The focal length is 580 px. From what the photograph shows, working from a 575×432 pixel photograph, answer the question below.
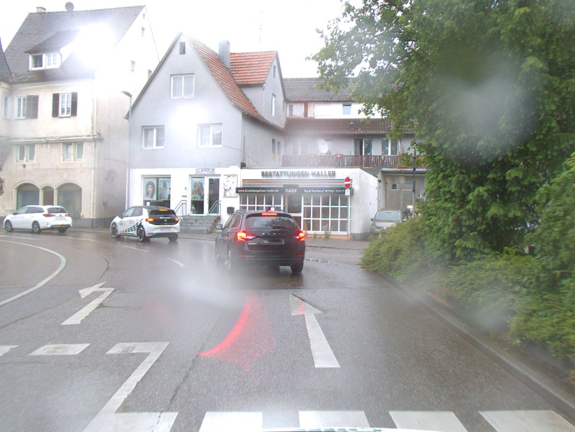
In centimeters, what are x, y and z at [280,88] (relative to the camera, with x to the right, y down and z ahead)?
(-49, -881, 4202)

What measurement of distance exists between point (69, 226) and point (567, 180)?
3037 cm

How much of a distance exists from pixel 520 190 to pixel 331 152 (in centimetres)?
3455

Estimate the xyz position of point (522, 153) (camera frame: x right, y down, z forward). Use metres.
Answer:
(3.66, -0.92, 8.93)

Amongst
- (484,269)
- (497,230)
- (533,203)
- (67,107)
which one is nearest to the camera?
(484,269)

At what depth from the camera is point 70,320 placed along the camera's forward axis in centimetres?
840

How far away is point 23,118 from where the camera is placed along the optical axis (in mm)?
39912

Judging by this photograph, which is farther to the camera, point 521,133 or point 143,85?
point 143,85

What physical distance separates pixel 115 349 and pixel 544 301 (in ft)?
15.3

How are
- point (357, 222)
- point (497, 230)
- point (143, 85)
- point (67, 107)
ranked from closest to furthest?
1. point (497, 230)
2. point (357, 222)
3. point (67, 107)
4. point (143, 85)

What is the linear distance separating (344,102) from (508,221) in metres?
36.0

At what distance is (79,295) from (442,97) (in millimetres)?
7299

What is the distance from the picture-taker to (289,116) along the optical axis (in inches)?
1728

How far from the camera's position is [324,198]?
122 feet

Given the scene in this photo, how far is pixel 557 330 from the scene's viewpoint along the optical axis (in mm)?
5269

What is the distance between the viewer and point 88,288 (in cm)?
1197

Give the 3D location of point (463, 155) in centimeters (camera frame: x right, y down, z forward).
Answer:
(264, -87, 859)

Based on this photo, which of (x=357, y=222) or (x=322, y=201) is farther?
(x=322, y=201)

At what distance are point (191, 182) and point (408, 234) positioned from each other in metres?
25.2

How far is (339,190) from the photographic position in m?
31.3

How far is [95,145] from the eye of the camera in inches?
1486

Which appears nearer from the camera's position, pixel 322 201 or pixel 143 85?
pixel 322 201

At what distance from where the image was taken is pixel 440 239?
918 cm
